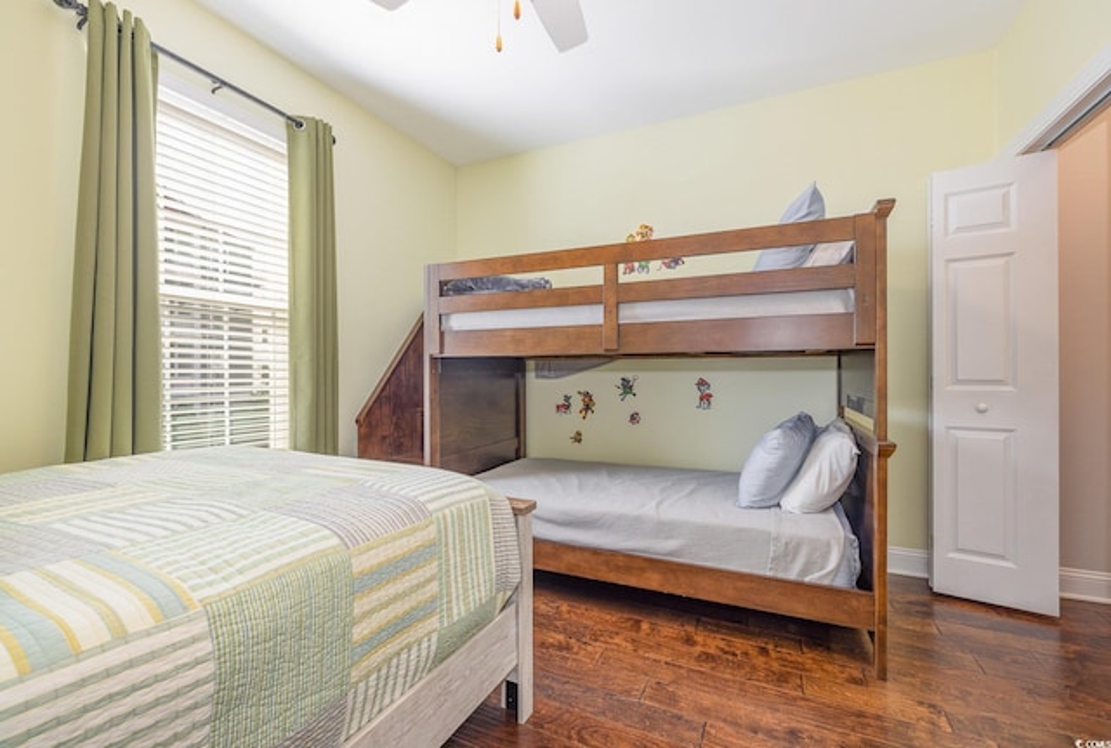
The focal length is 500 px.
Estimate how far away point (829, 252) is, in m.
1.774
